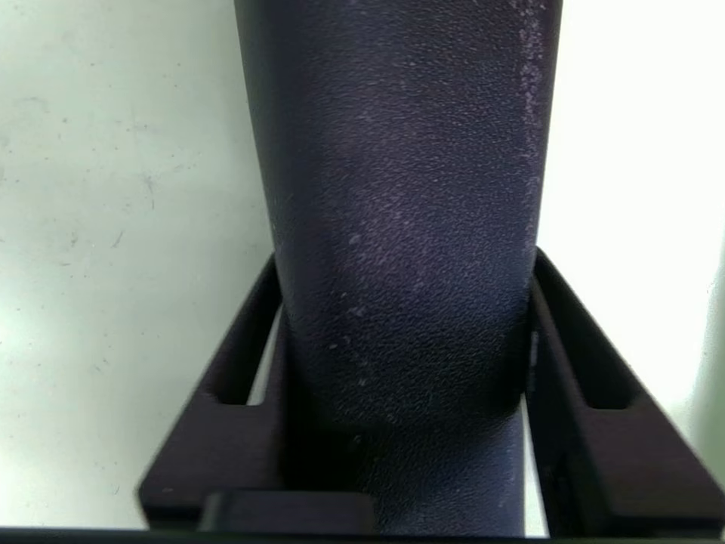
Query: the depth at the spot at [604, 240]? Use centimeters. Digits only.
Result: 13.3
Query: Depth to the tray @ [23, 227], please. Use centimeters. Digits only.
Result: 13.1
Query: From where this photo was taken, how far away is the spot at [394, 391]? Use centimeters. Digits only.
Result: 9.9
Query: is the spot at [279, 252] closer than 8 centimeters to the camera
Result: No.
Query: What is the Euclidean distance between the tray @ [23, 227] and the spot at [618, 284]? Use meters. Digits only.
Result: 0.162
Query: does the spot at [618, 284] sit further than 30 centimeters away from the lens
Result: No.
